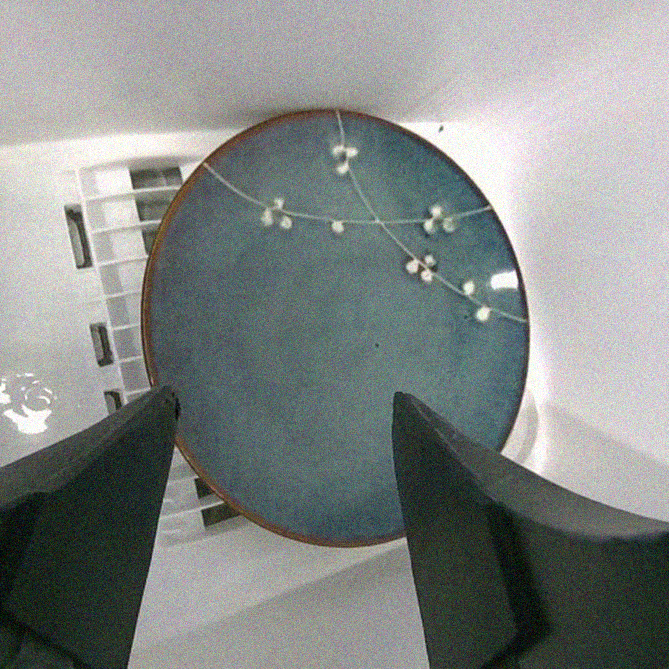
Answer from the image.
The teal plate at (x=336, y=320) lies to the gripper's right.
